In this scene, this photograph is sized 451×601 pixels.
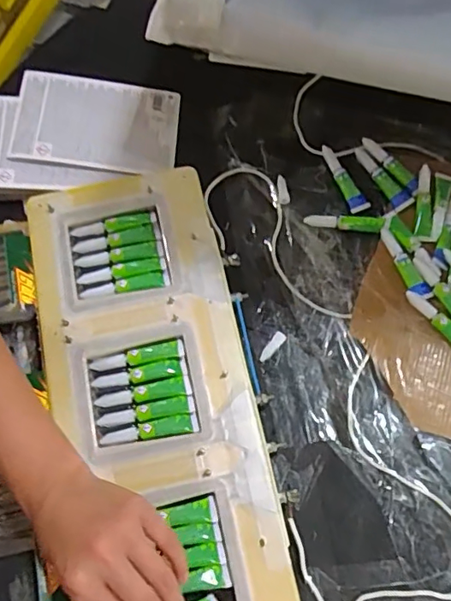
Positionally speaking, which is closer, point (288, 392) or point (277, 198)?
point (288, 392)

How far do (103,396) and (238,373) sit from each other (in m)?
0.12

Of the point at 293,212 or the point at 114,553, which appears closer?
the point at 114,553

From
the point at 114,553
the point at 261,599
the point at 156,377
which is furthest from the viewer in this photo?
the point at 156,377

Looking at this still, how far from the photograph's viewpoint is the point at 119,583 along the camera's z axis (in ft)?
1.09

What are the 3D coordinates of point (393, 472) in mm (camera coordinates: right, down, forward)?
(144, 148, 463)

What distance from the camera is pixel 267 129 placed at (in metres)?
0.61

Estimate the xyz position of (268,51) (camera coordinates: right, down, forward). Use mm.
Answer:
(36, -211, 474)

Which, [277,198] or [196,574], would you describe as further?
[277,198]

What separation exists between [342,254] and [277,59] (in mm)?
187

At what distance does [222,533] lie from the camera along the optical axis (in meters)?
0.42

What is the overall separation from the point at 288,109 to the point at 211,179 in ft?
0.43

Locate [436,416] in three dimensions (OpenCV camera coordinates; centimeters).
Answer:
(18.6, 10.3, 47.8)

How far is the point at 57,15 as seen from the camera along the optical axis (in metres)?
0.96

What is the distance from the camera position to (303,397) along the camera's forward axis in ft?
1.61

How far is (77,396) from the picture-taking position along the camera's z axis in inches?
18.15

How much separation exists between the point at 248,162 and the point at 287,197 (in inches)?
2.52

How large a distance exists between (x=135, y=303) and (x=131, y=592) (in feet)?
0.78

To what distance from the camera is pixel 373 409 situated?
485 millimetres

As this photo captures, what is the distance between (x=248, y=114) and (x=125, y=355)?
0.31 m

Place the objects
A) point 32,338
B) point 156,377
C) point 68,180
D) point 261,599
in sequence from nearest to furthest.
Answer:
point 261,599 < point 156,377 < point 32,338 < point 68,180

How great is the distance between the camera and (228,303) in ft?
1.60

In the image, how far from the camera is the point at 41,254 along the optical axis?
0.51m
